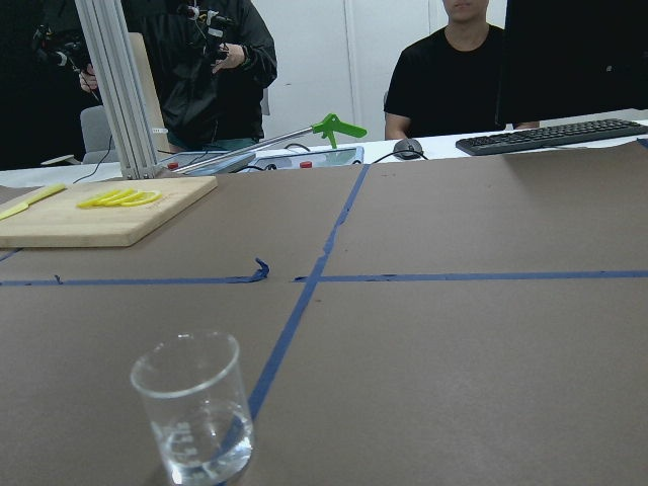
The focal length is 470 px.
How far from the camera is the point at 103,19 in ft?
2.384

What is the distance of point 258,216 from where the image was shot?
0.589 meters

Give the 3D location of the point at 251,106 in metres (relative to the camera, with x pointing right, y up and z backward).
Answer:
(-0.292, 0.534, -1.856)

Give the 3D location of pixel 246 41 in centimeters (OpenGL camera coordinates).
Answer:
(-29.5, 75.2, -175.6)

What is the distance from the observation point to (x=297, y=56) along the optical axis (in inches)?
100.76

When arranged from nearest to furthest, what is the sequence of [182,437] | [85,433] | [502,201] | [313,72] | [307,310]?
[182,437] < [85,433] < [307,310] < [502,201] < [313,72]

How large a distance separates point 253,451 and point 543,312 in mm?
216

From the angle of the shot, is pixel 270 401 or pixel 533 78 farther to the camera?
pixel 533 78

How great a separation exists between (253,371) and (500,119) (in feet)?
2.105

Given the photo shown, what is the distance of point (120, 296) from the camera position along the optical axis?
1.401 feet

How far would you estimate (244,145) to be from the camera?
1.817 meters

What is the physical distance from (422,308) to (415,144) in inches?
35.89

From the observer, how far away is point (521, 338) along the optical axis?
305 millimetres

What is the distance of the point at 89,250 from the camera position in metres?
0.548

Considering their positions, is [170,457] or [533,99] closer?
[170,457]

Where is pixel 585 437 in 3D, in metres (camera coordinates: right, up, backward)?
(0.128, -0.096, -0.228)

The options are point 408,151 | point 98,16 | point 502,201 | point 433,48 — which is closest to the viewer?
point 502,201

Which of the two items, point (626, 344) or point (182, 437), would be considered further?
point (626, 344)

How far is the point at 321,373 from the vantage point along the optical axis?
296 mm

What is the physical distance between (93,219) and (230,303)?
31.4cm

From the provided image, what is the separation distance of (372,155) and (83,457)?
108.9 centimetres

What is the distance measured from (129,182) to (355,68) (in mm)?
2016

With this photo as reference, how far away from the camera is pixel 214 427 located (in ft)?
0.728
